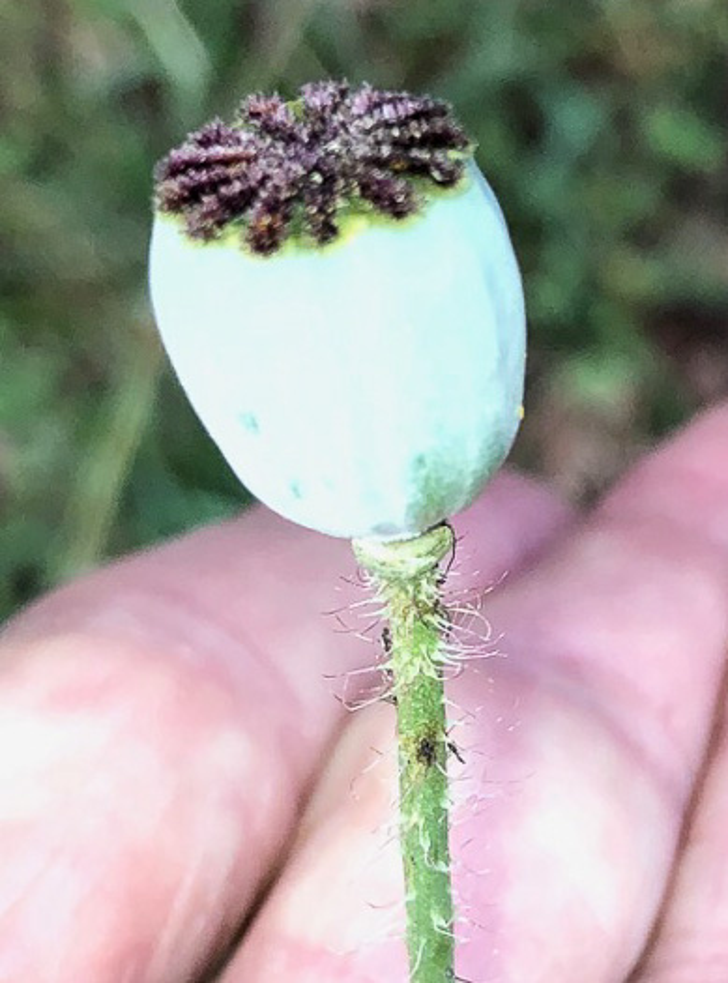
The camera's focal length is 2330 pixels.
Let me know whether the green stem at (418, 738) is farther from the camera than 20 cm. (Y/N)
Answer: N
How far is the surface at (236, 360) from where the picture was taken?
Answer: Around 7.2 cm
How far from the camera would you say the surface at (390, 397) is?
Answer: Around 7.2 cm
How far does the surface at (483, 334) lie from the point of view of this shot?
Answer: Around 7.3 cm
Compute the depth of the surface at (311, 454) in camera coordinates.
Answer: Around 7.3 cm
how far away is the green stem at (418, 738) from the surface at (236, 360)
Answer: Around 1.7 cm
